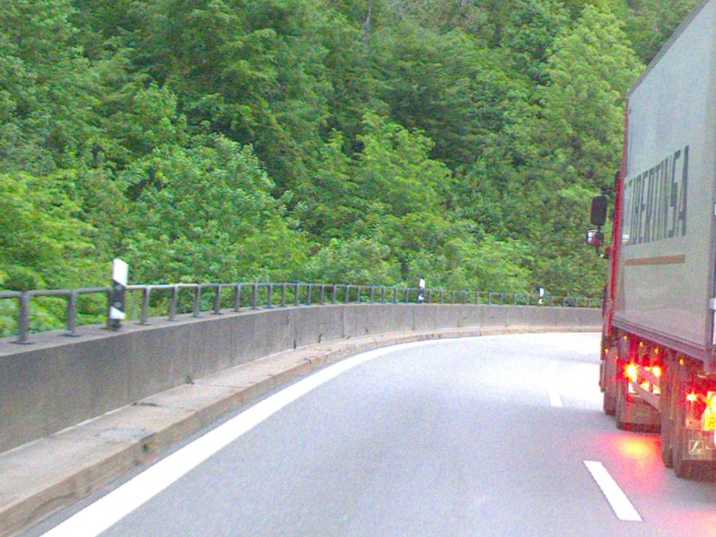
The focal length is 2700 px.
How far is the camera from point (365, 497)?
763 inches

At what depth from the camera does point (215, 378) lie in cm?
3137

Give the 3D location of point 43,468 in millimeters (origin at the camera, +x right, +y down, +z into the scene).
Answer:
(-2134, 1351, 18529)

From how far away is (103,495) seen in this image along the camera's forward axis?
18.0 metres

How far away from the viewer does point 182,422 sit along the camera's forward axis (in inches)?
948

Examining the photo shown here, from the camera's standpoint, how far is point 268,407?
30052 mm

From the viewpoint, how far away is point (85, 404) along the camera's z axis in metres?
21.7

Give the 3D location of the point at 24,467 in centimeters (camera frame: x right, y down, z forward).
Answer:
(-225, 134, 1836)

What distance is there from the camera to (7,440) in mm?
18322

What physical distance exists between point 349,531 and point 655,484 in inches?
224

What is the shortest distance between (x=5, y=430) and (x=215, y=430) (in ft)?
22.0

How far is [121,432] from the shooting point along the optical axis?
2244cm

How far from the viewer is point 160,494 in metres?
18.7

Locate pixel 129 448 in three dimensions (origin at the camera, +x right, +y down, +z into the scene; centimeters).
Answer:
(-172, 135, 2046)
